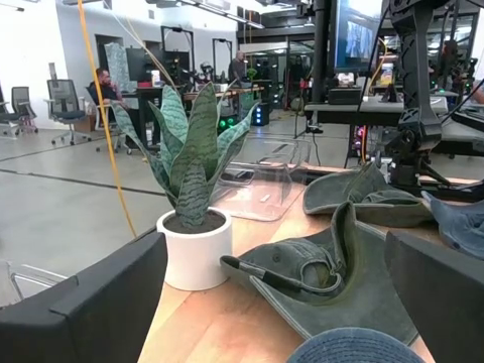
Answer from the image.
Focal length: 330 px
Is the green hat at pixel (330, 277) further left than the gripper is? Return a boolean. false
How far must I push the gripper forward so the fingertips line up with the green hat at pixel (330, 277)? 22.7 centimeters
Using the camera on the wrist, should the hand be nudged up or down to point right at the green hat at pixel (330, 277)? down
